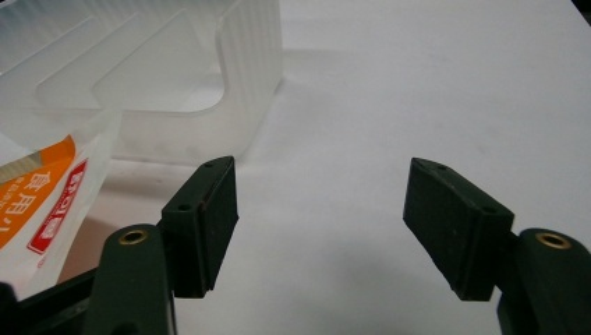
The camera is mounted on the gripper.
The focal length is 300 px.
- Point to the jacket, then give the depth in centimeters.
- The camera can't see the jacket from here.
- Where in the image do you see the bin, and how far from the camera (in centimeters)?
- x=174, y=77, 25.8 cm
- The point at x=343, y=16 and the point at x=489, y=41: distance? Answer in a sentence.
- The distance of the point at x=343, y=16 from the point at x=489, y=41 is about 15.8 cm.
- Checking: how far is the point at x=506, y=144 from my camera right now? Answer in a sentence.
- In this image, the depth of the point at x=506, y=144 is roughly 19.1 cm.
